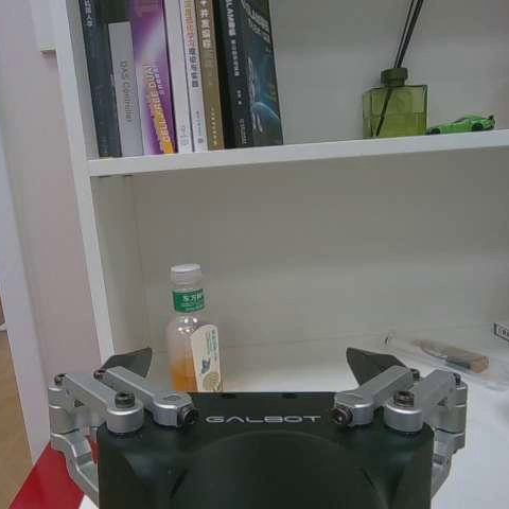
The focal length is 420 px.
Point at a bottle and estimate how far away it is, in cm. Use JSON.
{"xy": [395, 106], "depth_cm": 66.1}
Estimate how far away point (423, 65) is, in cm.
68.5
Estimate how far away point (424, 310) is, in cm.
77.2
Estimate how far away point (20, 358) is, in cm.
71.0
